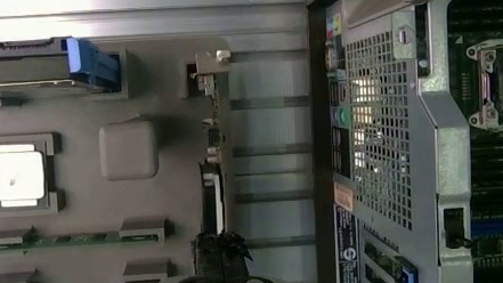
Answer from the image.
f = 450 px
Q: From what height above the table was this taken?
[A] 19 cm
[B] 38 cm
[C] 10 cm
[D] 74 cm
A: [B]
